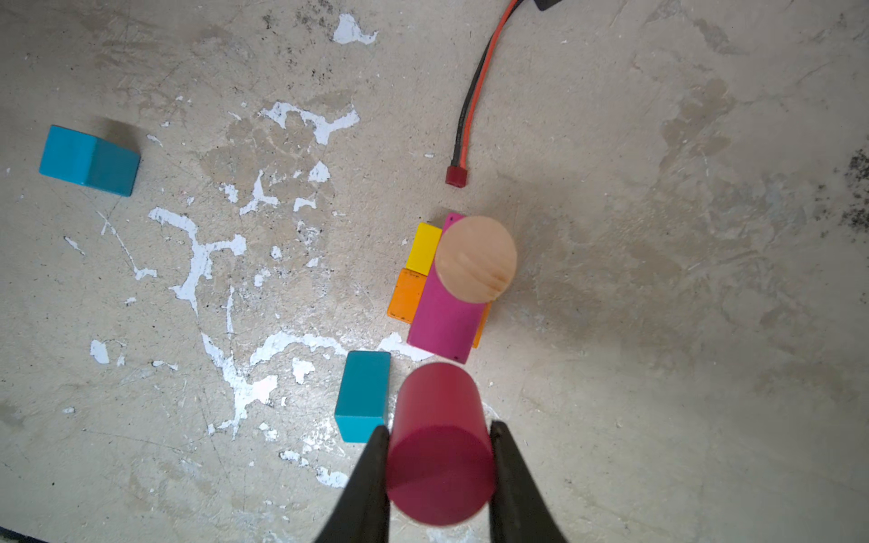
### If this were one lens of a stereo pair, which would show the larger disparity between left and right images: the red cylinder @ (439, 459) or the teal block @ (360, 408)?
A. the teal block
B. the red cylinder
B. the red cylinder

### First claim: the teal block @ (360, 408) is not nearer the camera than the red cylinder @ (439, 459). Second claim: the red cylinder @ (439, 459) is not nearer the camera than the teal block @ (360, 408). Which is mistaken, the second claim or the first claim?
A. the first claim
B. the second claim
B. the second claim

